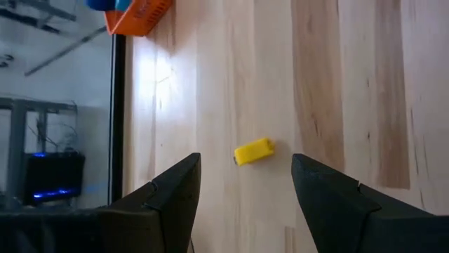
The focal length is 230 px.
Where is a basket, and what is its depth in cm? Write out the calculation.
Location: (133, 22)
Opposite edges: (105, 18), (160, 18)
Size in pixels = 160 − 105 = 55 px
True size ≈ 8.6 cm
Depth = focal length × true size / size in pixels = 230 × 8.6 / 55 = 36.0 cm
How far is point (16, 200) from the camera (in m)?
2.06
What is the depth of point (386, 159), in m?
0.18
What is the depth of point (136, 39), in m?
0.41
